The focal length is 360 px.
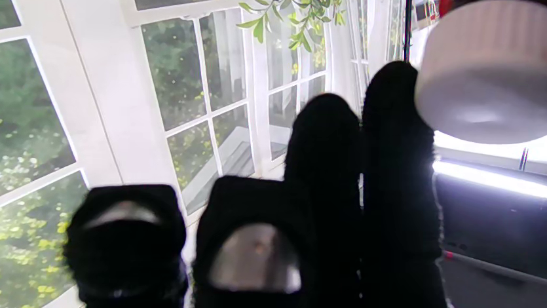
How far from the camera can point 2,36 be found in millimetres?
369

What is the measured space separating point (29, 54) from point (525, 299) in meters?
3.031

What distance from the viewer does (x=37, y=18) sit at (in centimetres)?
38.9

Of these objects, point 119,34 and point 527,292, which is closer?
point 119,34

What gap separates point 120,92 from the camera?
0.488 m

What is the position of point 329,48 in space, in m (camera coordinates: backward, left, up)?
(-0.903, -0.144, 0.269)

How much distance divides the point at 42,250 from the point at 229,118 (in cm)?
36.1

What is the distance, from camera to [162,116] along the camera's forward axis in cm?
55.7

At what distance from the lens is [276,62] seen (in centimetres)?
74.7

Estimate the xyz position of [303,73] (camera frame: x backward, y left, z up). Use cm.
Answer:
(-83.7, -7.2, 19.0)

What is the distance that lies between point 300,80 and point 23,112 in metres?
0.566

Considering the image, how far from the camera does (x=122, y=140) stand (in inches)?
20.12

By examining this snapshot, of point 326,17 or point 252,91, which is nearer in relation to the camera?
point 252,91

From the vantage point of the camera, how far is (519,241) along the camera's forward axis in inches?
98.18

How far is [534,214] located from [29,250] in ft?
9.427

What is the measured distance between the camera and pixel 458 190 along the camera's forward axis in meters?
2.714
